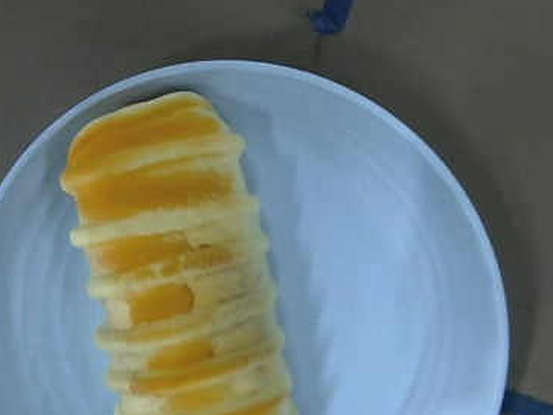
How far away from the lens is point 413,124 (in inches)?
10.45

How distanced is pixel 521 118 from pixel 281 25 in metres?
0.096

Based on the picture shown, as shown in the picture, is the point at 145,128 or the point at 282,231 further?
the point at 282,231

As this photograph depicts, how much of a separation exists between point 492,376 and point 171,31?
6.84 inches

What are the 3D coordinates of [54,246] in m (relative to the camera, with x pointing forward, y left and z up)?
(0.280, 0.087, -0.015)

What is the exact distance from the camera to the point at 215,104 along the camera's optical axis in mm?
260

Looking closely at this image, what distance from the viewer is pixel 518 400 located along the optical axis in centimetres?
27.4

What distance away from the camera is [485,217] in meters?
0.266

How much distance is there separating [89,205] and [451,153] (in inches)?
5.23

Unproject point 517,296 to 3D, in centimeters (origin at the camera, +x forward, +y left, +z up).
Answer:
(26.9, -9.1, -3.4)

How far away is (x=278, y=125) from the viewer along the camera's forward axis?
26.4cm

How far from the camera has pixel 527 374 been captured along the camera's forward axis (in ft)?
0.893

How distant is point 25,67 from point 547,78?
20.1 centimetres

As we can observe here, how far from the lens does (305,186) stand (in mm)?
270

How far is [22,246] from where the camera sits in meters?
0.276

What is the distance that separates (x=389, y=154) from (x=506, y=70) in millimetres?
55

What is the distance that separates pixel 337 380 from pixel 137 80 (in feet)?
0.448

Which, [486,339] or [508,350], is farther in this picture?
[508,350]

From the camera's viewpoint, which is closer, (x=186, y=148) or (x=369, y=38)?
(x=186, y=148)

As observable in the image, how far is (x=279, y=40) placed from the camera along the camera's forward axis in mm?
268

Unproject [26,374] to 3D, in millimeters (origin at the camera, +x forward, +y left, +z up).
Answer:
(283, 98, -66)
